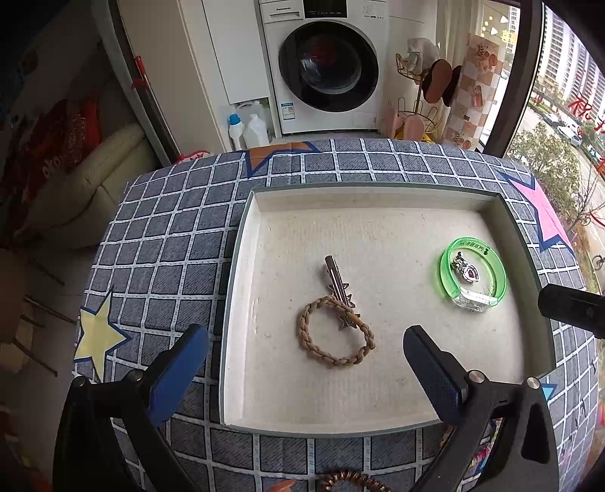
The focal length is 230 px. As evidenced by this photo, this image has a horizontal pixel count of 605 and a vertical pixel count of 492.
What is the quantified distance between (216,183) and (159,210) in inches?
3.51

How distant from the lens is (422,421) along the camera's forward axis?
0.375ft

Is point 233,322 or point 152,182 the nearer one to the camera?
point 233,322

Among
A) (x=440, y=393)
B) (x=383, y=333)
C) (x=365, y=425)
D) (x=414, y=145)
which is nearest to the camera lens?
(x=440, y=393)

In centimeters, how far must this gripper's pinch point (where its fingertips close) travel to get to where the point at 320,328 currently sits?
5.3

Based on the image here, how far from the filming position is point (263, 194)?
0.223m

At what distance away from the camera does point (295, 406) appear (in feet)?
0.493

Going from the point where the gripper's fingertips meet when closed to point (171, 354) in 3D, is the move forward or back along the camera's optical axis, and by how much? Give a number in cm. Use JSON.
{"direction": "back", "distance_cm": 5.5}

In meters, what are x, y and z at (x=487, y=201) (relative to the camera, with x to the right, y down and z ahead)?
(0.218, -0.068, 0.209)

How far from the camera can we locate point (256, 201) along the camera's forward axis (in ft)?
0.751

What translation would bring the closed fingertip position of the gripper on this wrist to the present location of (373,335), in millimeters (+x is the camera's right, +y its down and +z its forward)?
(50, 21, 29)

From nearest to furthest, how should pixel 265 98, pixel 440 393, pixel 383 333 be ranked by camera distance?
1. pixel 440 393
2. pixel 383 333
3. pixel 265 98

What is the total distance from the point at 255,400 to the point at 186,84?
1.038 meters

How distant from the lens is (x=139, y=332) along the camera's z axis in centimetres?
18.9

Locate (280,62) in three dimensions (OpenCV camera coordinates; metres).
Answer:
(-0.118, -0.940, 0.823)

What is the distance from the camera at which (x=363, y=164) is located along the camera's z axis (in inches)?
10.74

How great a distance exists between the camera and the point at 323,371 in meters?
0.161

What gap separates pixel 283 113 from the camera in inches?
43.59

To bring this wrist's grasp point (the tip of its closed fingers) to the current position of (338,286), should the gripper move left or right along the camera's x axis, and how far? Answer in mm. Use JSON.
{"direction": "right", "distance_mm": 27}

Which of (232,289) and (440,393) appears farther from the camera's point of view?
(232,289)

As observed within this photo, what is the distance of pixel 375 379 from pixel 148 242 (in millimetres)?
289

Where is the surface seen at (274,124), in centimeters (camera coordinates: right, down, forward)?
(-17.7, -77.5, 118.5)

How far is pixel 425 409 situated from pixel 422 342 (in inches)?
4.17

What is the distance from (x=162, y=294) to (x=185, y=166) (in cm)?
21.3

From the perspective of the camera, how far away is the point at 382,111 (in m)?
1.067

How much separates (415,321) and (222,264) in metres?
0.185

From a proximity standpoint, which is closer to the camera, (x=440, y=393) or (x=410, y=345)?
(x=440, y=393)
